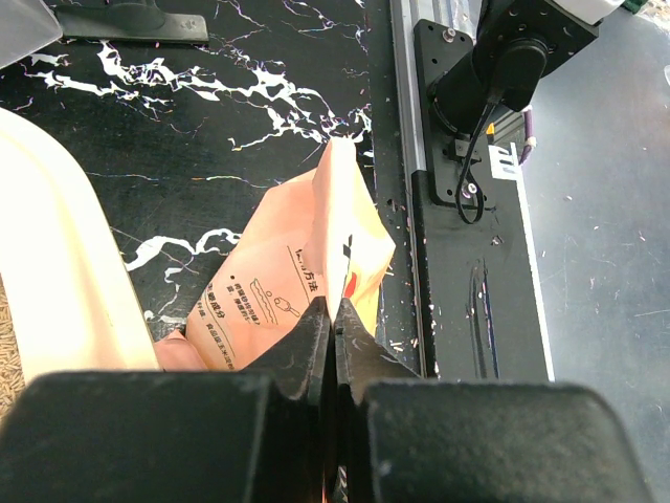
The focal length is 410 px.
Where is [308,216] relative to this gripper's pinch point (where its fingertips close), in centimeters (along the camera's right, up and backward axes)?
(-1.0, 3.5, -1.9)

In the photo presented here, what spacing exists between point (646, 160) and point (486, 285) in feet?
1.128

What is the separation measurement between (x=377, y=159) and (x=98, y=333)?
0.923 feet

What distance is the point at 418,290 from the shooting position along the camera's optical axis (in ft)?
1.168

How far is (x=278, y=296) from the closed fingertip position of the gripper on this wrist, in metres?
0.034

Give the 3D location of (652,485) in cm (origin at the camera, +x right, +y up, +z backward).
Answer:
(29.9, -21.8, -38.4)

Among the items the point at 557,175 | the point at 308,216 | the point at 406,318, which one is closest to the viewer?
the point at 308,216

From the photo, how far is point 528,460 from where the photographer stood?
0.030 metres

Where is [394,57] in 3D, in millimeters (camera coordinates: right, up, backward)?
(58, 198, -405)

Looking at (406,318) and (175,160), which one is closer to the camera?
(175,160)

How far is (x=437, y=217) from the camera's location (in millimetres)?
366

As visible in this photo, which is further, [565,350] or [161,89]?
[565,350]

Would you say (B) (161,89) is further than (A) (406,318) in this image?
No

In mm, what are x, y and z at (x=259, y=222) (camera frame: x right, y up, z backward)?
(-34, 14, -181)

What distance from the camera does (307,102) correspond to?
34.5cm

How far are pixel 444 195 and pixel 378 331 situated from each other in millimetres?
135

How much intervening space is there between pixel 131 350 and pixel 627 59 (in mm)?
711

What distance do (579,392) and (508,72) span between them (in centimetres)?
31.5

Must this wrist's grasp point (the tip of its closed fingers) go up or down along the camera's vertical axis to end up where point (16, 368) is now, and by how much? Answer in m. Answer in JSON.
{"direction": "down", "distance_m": 0.042}

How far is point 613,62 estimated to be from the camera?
0.553 meters

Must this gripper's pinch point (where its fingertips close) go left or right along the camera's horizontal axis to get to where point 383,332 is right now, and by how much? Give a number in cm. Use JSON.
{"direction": "right", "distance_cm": 4.1}

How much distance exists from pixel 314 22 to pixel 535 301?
330 mm

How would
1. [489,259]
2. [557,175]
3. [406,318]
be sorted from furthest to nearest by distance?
[557,175] > [489,259] > [406,318]

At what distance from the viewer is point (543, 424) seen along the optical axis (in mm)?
32

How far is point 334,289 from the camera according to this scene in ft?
0.409

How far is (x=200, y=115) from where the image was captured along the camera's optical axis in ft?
1.000

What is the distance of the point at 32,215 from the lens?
0.158 meters
